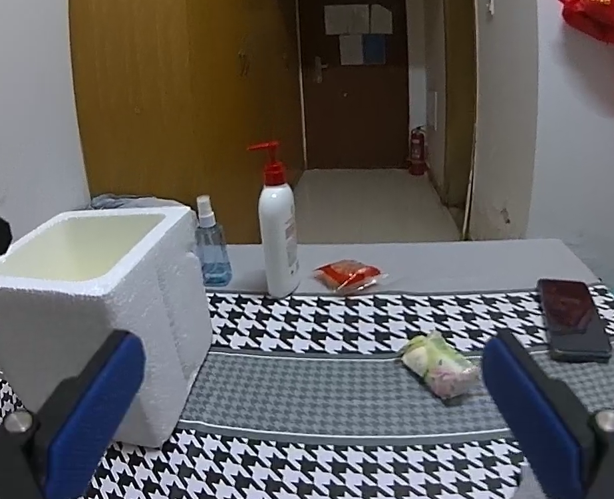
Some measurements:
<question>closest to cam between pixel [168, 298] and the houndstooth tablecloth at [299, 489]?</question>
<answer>the houndstooth tablecloth at [299, 489]</answer>
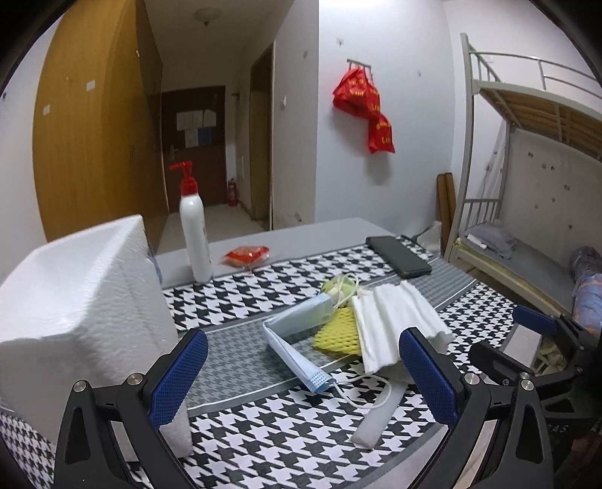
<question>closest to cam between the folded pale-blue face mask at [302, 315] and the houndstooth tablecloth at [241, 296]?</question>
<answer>the folded pale-blue face mask</answer>
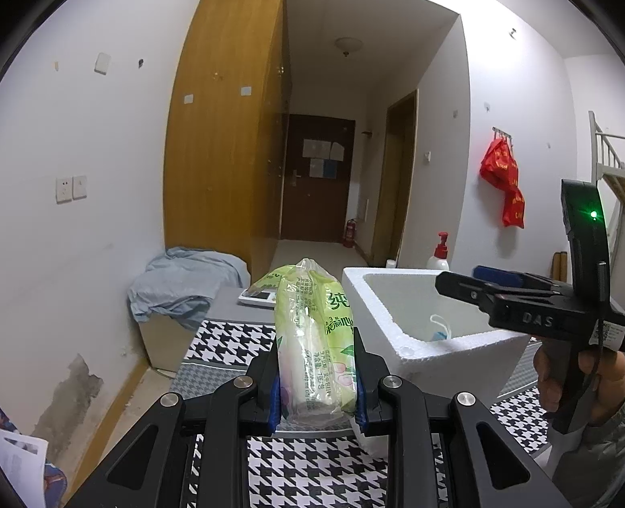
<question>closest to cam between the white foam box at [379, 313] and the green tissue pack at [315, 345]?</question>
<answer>the green tissue pack</answer>
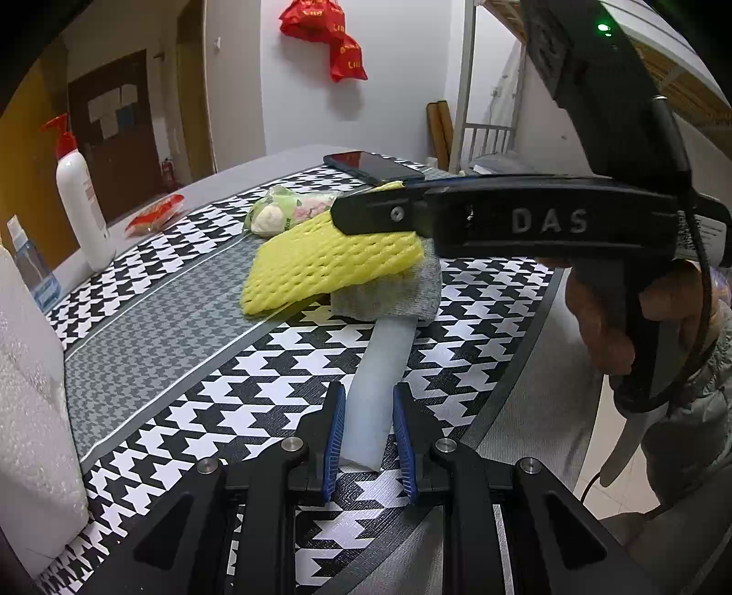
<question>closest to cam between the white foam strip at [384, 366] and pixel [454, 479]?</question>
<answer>pixel [454, 479]</answer>
